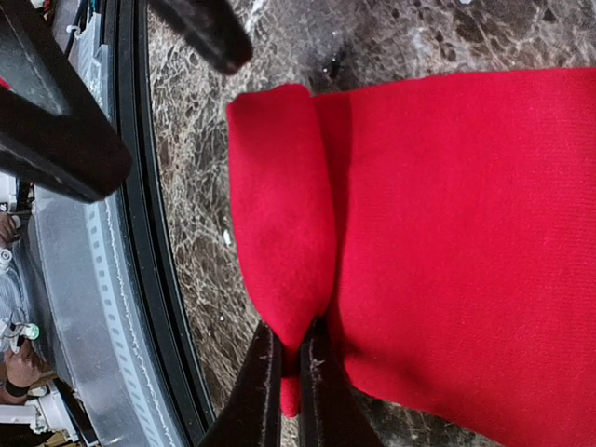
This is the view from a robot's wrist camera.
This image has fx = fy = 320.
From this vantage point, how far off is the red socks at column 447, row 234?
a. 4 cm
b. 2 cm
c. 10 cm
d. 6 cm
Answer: d
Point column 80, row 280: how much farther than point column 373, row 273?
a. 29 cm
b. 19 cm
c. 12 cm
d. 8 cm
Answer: b
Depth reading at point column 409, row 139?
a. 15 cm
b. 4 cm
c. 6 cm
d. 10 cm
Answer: c
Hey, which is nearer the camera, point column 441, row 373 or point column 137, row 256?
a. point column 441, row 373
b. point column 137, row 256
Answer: a
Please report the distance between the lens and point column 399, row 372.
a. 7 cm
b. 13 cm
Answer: a
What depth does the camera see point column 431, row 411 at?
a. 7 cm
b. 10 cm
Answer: a
